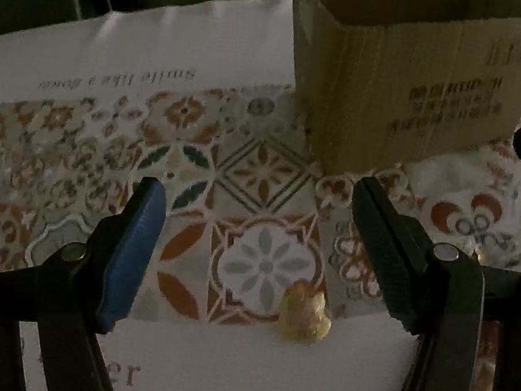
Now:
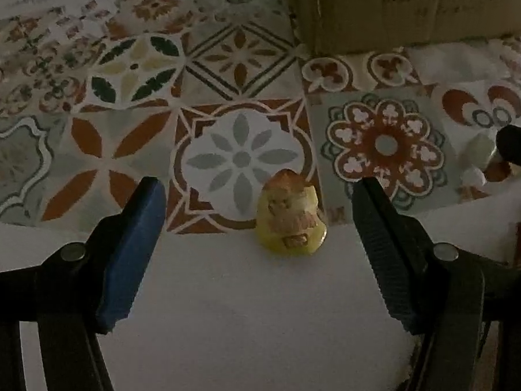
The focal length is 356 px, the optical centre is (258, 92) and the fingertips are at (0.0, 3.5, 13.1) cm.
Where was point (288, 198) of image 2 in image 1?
[303, 301]
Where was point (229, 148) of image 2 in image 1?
[255, 257]
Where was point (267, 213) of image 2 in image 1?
[286, 311]
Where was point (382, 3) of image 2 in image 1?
[385, 133]
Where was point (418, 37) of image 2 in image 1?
[415, 153]
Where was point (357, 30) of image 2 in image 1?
[362, 154]
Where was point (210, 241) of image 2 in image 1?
[241, 330]
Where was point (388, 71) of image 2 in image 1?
[387, 187]
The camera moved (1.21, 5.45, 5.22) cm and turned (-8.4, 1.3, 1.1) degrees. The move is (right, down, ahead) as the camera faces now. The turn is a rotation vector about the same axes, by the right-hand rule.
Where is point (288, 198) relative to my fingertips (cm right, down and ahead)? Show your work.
Same point in image 1: (303, 301)
Lens distortion: too large to triangulate
Depth by eye ≈ 17.0 cm
Right of the camera ≈ 1.5 cm
Down from the camera ≈ 5.3 cm
Offset = (right, down, depth) − fingertips = (1.5, 5.3, 17.0) − (0.0, 3.5, 13.1) = (1.5, 1.8, 3.9) cm
Between the fingers? no
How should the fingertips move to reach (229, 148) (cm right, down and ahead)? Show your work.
Same point in image 1: (255, 257)
Lens distortion: too large to triangulate
Depth by eye ≈ 21.7 cm
Right of the camera = (x − centre x) × depth ÷ focal length = (229 − 258) × 21.7 ÷ 356 = -1.8 cm
Down from the camera = (y − centre y) × depth ÷ focal length = (148 − 92) × 21.7 ÷ 356 = 3.4 cm
Offset = (right, down, depth) − fingertips = (-1.8, 3.4, 21.7) − (0.0, 3.5, 13.1) = (-1.8, -0.1, 8.6) cm
Between the fingers? no
